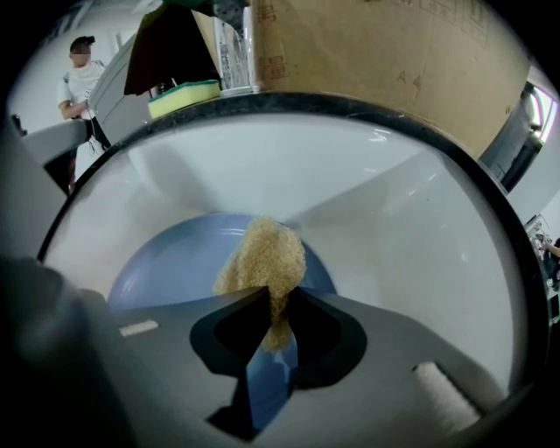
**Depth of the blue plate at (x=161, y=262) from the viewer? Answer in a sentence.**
I'd say 0.137 meters.

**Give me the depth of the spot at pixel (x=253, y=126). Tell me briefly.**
About 0.097 meters from the camera.

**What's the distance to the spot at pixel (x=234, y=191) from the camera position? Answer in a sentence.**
The camera is 0.154 meters from the spot at pixel (x=234, y=191).

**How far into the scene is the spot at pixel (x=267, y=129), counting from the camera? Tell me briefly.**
Close to 0.098 meters.

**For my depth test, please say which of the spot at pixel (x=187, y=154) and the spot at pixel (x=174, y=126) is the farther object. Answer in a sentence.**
It would be the spot at pixel (x=187, y=154).

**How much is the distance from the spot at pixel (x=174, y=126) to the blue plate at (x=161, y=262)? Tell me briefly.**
Around 0.166 meters.

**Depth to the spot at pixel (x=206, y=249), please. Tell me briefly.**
Approximately 0.162 meters.

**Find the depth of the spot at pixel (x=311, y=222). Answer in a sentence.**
I'd estimate 0.165 meters.

